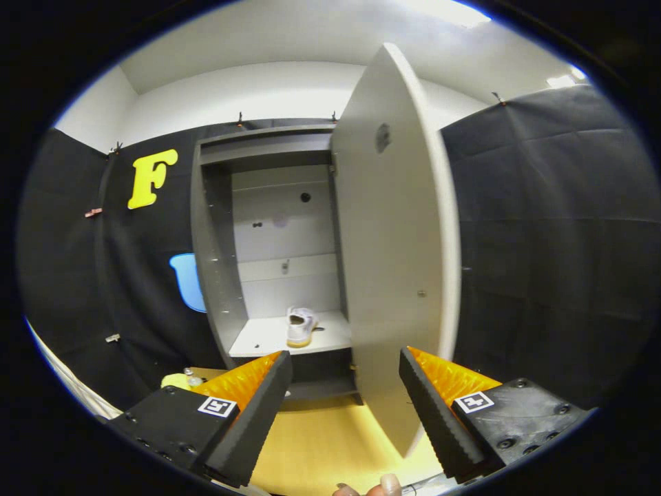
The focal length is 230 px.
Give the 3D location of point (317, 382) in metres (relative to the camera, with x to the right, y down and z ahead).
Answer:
(-0.047, 0.472, 0.577)

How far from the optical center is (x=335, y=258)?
0.793 metres

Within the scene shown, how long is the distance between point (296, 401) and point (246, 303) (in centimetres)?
44.8

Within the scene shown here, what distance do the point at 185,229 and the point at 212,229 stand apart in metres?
0.384

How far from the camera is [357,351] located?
0.486 meters

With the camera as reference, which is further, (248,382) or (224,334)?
(224,334)

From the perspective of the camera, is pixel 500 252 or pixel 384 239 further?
pixel 500 252

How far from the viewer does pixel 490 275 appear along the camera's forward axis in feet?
2.284

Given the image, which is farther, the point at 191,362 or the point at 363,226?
the point at 191,362

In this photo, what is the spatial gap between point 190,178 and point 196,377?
885 mm

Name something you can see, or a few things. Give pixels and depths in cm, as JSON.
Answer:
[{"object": "open door", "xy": [391, 242], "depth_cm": 27.1}, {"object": "cabinet", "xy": [213, 242], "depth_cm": 55.2}]

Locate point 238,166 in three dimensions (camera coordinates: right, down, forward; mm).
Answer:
(-276, -279, 594)

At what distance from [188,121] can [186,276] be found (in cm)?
88.9

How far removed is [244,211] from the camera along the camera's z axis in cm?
75.2

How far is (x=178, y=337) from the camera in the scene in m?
0.746

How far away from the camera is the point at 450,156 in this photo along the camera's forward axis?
2.735ft

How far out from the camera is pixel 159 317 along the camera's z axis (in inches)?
28.56

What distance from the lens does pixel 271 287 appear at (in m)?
0.772
